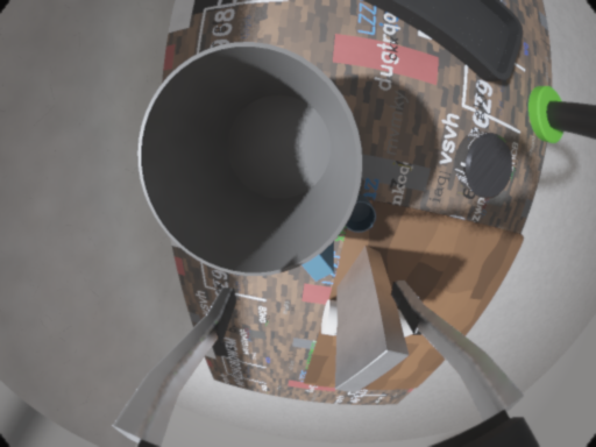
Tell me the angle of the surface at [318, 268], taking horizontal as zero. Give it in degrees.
0
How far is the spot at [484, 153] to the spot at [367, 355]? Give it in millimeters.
257
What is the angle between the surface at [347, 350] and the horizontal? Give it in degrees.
90
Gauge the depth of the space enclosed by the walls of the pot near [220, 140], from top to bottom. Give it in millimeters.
139
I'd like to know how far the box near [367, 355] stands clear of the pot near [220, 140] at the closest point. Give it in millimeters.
91
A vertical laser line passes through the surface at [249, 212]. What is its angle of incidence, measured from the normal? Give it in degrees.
82
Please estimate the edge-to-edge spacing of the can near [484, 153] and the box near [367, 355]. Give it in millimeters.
149
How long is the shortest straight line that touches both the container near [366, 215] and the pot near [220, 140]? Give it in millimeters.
32
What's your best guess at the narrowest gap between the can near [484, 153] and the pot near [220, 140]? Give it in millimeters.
155
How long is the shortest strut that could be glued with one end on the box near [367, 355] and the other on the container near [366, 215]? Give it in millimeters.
37
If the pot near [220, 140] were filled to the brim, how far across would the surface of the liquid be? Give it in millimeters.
161
